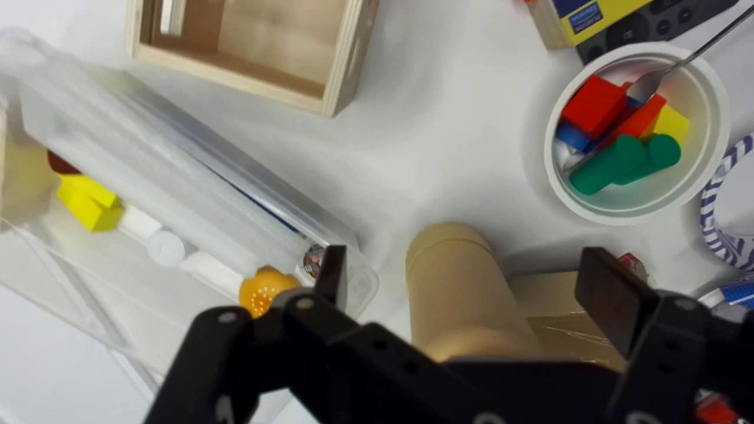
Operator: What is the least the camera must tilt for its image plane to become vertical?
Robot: 72 degrees
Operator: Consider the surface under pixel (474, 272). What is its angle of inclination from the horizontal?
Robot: 89 degrees
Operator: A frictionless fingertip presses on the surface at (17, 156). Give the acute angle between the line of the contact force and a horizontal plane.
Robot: 5 degrees
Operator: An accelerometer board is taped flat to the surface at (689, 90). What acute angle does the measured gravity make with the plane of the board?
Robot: 36 degrees
